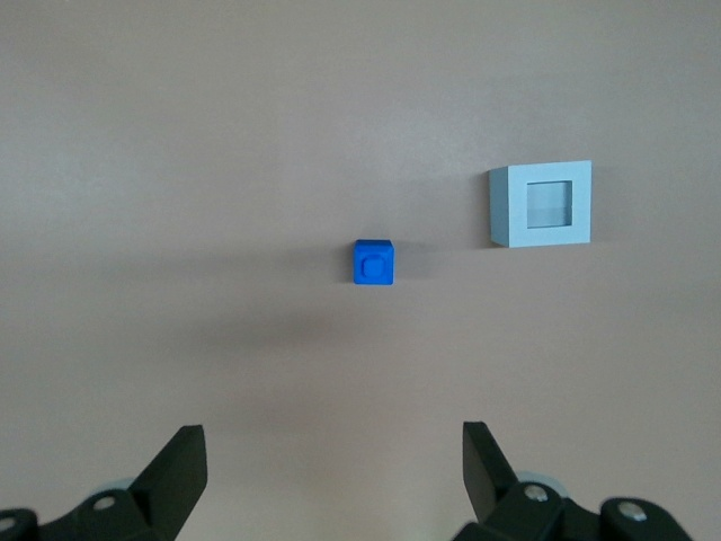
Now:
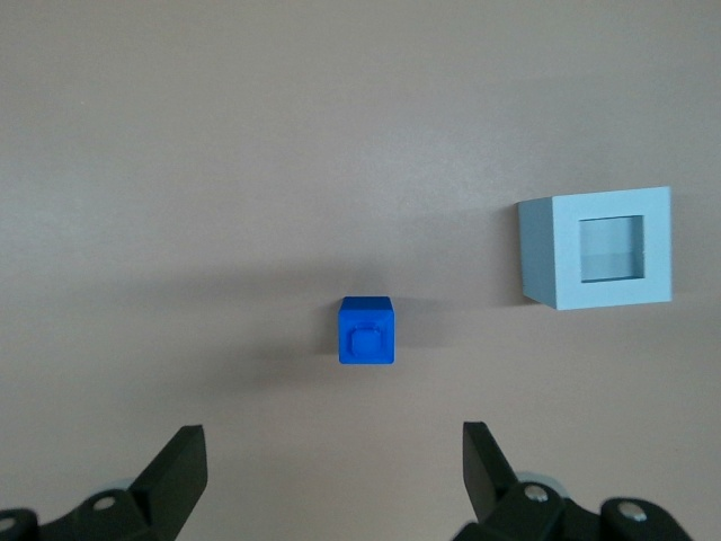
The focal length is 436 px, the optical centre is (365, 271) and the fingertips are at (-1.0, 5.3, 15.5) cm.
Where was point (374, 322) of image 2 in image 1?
[379, 254]
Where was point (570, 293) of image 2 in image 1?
[519, 236]
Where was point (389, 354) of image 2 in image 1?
[389, 277]
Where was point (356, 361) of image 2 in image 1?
[366, 282]
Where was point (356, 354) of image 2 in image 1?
[366, 276]
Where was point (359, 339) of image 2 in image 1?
[369, 265]
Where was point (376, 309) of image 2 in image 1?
[381, 245]
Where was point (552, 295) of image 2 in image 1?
[507, 237]
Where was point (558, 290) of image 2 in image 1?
[510, 233]
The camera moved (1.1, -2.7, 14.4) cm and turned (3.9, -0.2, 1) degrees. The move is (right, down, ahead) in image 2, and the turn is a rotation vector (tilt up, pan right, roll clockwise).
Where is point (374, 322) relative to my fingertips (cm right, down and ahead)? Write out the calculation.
Match in image 1: (379, 254)
Lens distortion: small
Without the rotation = (379, 254) rotated by (-3.9, 0.2, -1) degrees = (380, 283)
Shift in y = 283 - 322 = -39 px
Pixels from centre = 283 - 271 = 12 px
Depth = (focal length * move down - pixels from centre * move ahead) / shift = (436 * (-2.7) - 12 * 14.4) / (-39) = (-1177.2 - 172.8) / (-39) = -1350 / (-39) = 34.6 cm
Right of the camera = (x - centre x) * depth / focal length = (374 - 365) * 34.6 / 436 = 0.7 cm
Down from the camera = (y - centre y) * depth / focal length = (322 - 271) * 34.6 / 436 = 4.0 cm
Offset = (right, down, depth) - fingertips = (0.7, 4.0, 34.6) - (-1.0, 5.3, 15.5) = (1.7, -1.3, 19.1) cm
Between the fingers? no
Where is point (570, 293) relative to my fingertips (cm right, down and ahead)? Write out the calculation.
Match in image 1: (519, 236)
Lens distortion: small
Without the rotation = (519, 236) rotated by (-3.9, 0.2, -1) degrees = (520, 263)
Shift in x = 520 - 570 = -50 px
Pixels from centre = 520 - 365 = 155 px
Depth = (focal length * move right - pixels from centre * move ahead) / shift = (436 * 1.1 - 155 * 14.4) / (-50) = (479.6 - 2232) / (-50) = -1752.4 / (-50) = 35.0 cm
Right of the camera = (x - centre x) * depth / focal length = (570 - 365) * 35.0 / 436 = 16.5 cm
Down from the camera = (y - centre y) * depth / focal length = (293 - 271) * 35.0 / 436 = 1.8 cm
Offset = (right, down, depth) - fingertips = (16.5, 1.8, 35.0) - (-1.0, 5.3, 15.5) = (17.5, -3.5, 19.5) cm
Between the fingers? no
